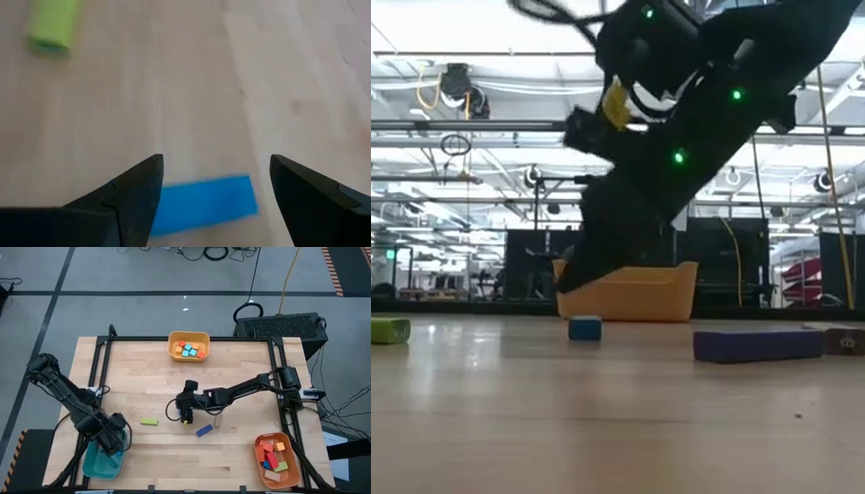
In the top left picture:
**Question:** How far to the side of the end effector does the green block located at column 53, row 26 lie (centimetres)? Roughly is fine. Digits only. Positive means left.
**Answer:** 11

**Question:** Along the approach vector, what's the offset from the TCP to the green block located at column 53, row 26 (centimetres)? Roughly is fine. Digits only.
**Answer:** 7

